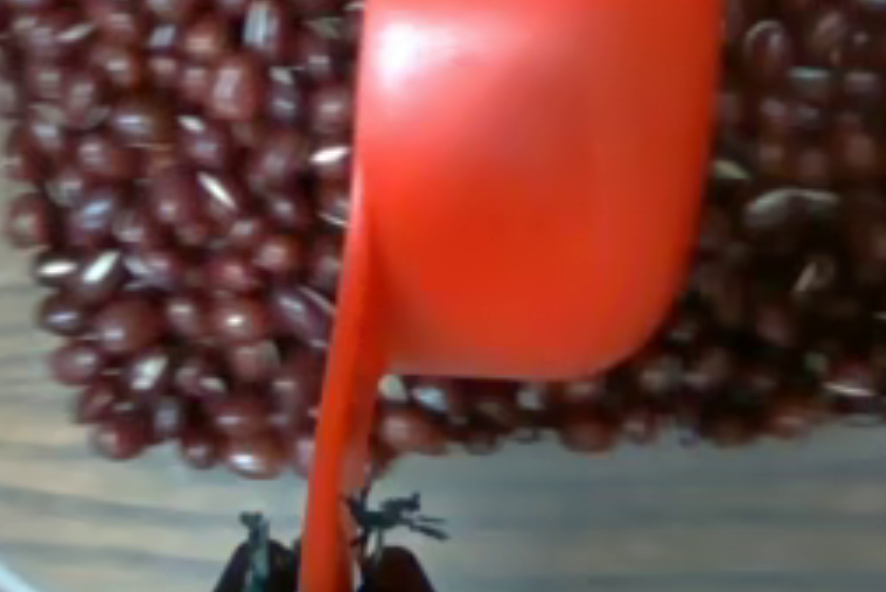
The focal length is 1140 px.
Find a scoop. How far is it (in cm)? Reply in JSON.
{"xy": [541, 54], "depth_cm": 9.1}
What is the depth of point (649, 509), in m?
0.162
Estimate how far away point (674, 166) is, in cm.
9.6
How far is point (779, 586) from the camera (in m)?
0.158
